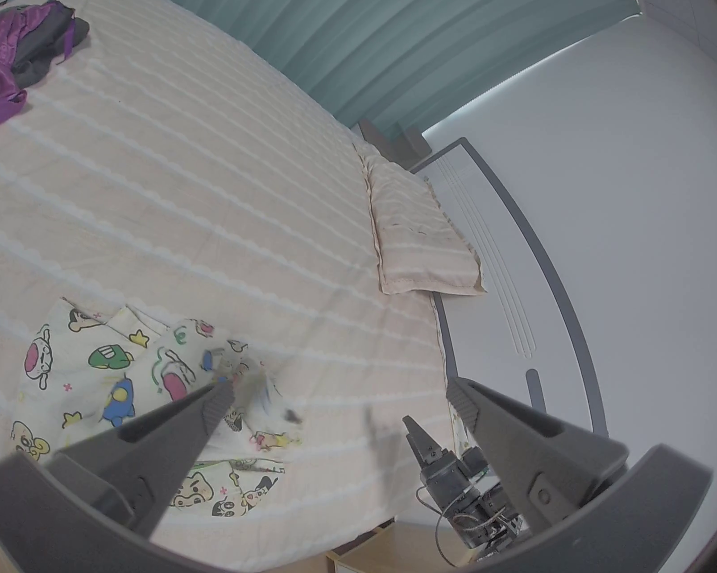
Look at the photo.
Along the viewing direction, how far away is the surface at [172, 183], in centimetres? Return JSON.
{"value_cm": 26.6}

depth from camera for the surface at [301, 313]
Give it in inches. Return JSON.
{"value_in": 15.2}

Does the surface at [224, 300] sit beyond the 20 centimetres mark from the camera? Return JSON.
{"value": true}

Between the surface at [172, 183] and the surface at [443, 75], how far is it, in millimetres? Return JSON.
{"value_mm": 1561}

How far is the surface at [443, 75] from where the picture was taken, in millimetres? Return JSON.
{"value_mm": 1021}

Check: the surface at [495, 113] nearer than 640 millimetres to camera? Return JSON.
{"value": false}

